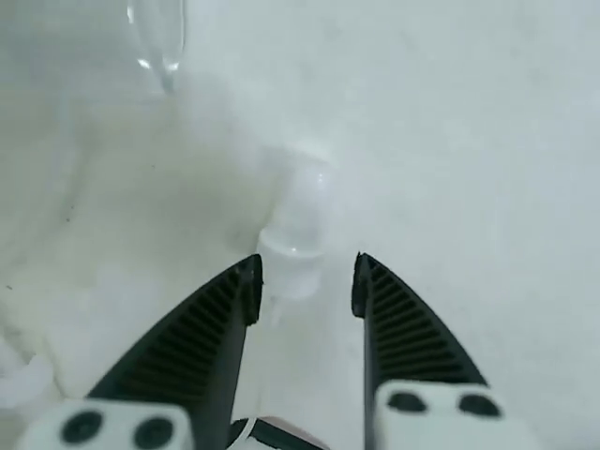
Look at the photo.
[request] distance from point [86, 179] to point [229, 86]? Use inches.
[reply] 2.5
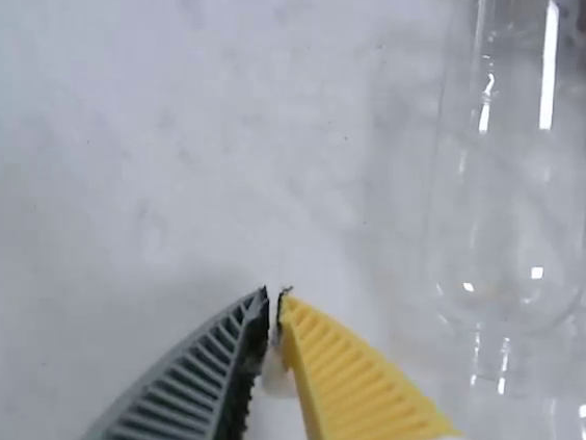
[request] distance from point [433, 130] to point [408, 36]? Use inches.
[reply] 1.5
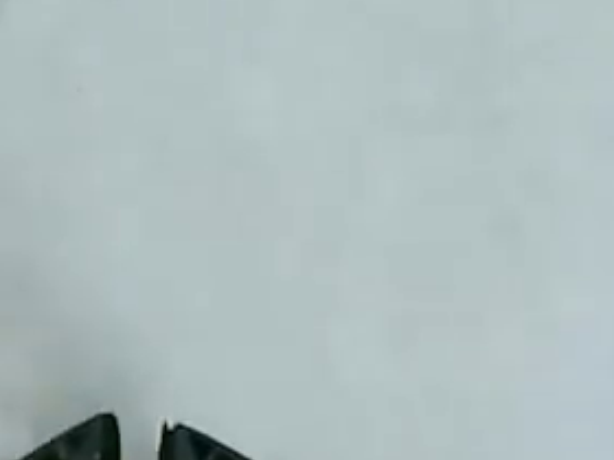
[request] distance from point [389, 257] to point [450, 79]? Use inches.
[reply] 1.0
